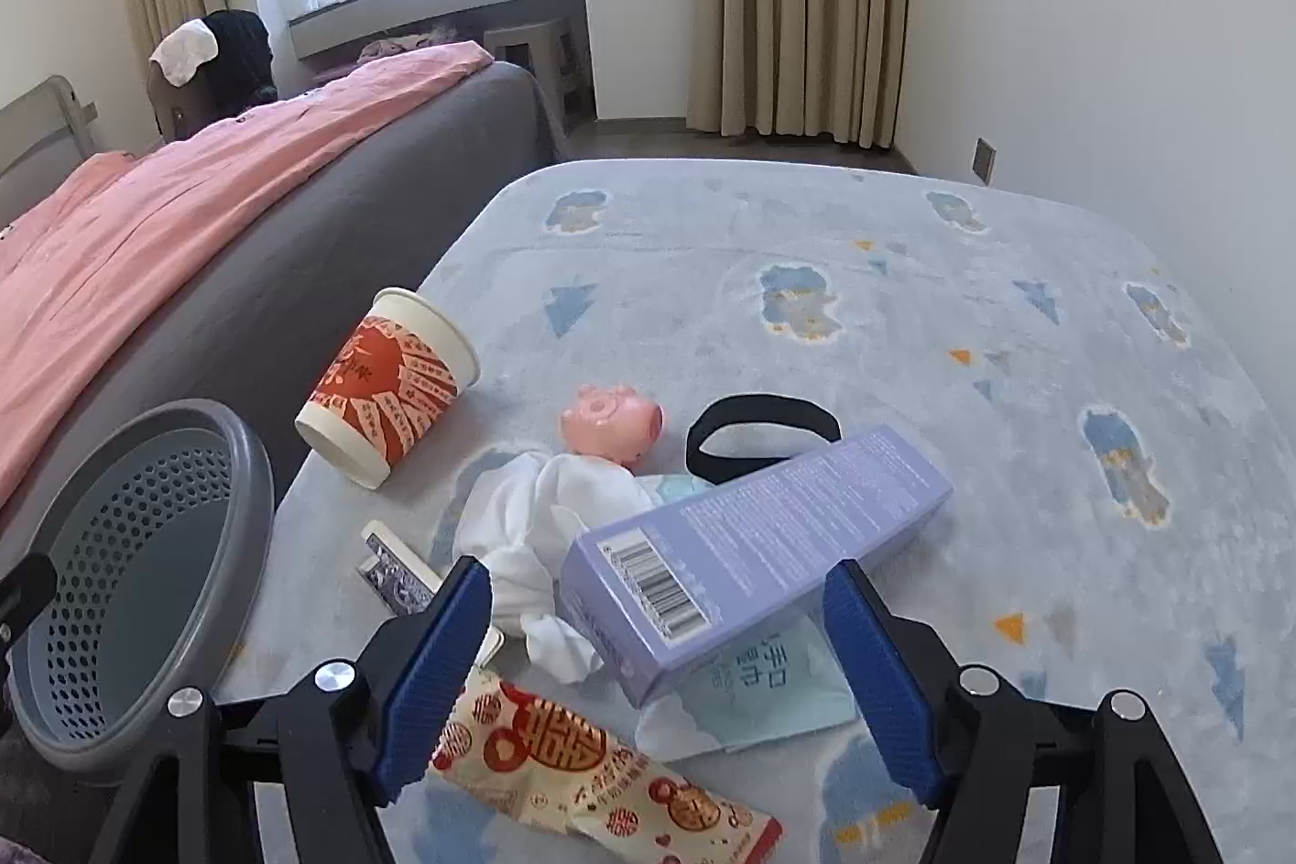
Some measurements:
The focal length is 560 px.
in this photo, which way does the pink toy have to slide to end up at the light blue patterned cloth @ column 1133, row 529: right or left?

right

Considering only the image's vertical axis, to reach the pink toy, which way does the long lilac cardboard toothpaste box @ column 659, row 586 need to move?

up

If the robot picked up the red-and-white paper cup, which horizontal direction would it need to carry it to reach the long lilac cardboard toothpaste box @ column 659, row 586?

right

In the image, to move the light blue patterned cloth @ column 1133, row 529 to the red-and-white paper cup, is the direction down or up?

up

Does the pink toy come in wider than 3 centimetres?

yep

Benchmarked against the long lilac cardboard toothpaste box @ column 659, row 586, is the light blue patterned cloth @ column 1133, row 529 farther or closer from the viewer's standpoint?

farther

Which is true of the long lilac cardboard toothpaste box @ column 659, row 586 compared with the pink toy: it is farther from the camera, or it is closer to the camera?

closer

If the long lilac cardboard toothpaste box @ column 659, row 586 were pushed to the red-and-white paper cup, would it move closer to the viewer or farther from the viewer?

farther

